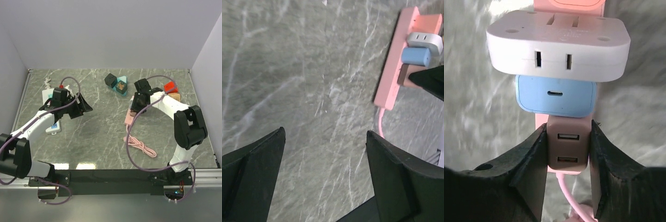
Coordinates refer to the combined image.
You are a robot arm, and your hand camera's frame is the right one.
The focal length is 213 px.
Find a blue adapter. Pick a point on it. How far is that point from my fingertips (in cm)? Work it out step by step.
Where the fingertips would meet: at (568, 127), depth ≈ 14.9 cm
Blue adapter: at (556, 94), depth ≈ 11.3 cm
Forward = object depth − fingertip depth = 11.3 − 14.9 = -3.6 cm
Right of the fingertips ≈ -0.5 cm
Down from the fingertips ≈ -2.2 cm
Distance = √(forward² + right² + down²) = √((-3.6)² + (-0.5)² + (-2.2)²) = 4.2 cm
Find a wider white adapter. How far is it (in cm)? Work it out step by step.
Location: (558, 46)
Edge pixels: (487, 39), (628, 52)
Apparent size = √((628 − 487)² + (52 − 39)²) = 142 px
Physical size ≈ 6.0 cm
Depth = focal length × physical size / apparent size = 213 × 6.0 / 142 = 9.0 cm
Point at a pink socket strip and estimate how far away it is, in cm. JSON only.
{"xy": [539, 3], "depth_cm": 12.0}
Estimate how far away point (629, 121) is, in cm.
19.4
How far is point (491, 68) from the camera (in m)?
0.20
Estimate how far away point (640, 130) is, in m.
0.20
